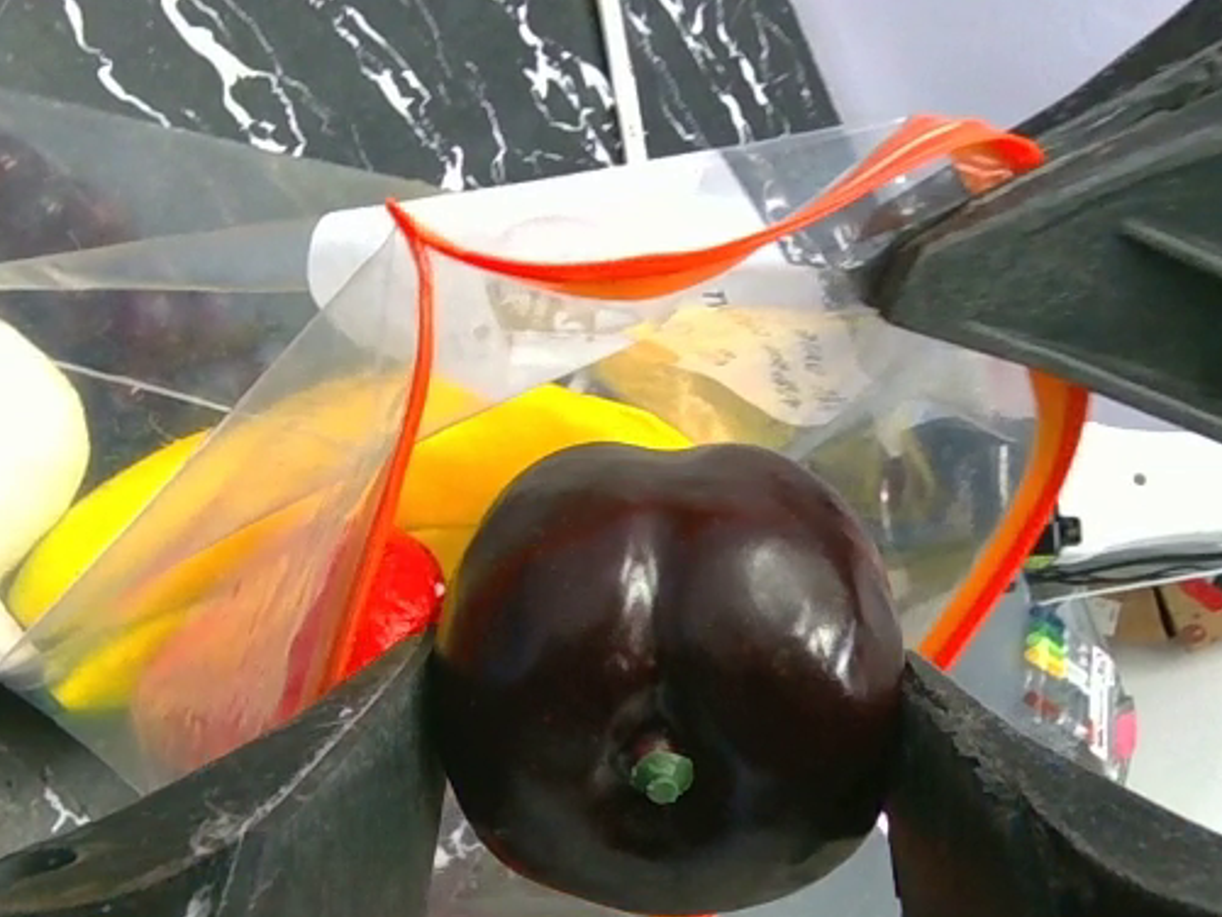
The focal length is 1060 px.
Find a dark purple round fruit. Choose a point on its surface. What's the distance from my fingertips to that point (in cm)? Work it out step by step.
Where the fingertips would meet: at (664, 667), depth ~ 14.9 cm
Dark purple round fruit: at (671, 669), depth ~ 11.9 cm
Forward = object depth - fingertip depth = 11.9 - 14.9 = -3.0 cm
Right of the fingertips ~ 0.1 cm
Down from the fingertips ~ -0.4 cm
Distance = sqrt(forward**2 + right**2 + down**2) = sqrt((-3.0)**2 + 0.1**2 + (-0.4)**2) = 3.0 cm
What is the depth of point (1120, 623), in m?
3.018
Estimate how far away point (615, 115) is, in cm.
50.9
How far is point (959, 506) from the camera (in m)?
0.199
